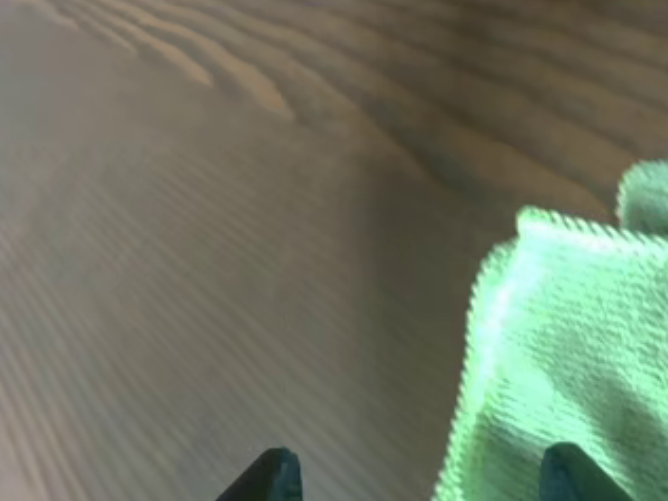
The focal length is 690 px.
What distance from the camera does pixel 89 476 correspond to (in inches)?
10.69

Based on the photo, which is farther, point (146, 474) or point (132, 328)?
point (132, 328)

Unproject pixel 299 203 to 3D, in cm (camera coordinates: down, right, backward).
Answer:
(-1.7, -1.2, -25.0)

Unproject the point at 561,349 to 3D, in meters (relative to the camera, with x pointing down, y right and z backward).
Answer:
(0.024, 0.055, -0.161)

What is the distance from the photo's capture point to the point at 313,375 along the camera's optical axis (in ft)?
0.716

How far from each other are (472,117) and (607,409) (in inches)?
3.98

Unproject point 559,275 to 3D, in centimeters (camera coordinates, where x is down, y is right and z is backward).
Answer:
(0.6, 5.7, -16.7)

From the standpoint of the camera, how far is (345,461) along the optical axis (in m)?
0.200

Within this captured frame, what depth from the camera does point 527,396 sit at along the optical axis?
161mm

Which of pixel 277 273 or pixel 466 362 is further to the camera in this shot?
pixel 277 273

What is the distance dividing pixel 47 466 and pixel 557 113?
0.240 meters

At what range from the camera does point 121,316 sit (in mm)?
294

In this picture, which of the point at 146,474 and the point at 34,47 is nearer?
the point at 146,474

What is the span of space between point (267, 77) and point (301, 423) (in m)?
0.146

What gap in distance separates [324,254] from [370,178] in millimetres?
30

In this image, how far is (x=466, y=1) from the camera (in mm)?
232

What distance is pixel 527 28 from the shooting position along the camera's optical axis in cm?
21.1

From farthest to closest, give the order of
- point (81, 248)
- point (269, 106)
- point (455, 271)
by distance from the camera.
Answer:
point (81, 248), point (269, 106), point (455, 271)

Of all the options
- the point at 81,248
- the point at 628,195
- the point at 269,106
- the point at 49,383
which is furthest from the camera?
the point at 81,248

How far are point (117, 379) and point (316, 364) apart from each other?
10.2cm

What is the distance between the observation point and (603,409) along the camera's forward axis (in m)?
0.152

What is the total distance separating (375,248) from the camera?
0.220 metres

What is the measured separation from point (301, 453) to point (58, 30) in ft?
1.120
